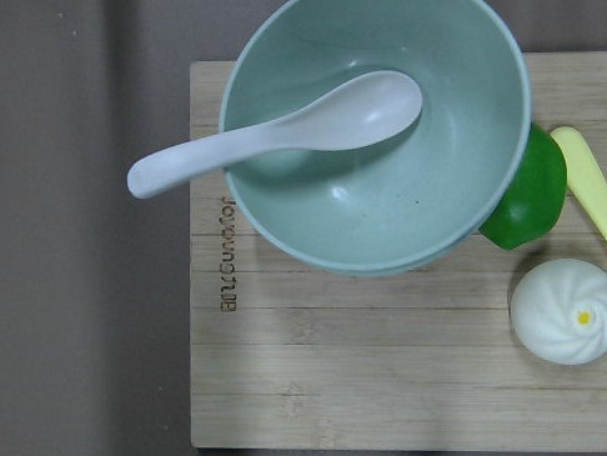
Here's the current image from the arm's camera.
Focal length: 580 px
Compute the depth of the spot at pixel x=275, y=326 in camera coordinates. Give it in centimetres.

about 35.1 cm

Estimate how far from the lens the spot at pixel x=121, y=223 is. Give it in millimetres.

about 370 mm

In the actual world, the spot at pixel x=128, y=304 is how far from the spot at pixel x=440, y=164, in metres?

about 0.214 m

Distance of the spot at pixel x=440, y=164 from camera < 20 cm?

no

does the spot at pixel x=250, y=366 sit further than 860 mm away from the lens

no

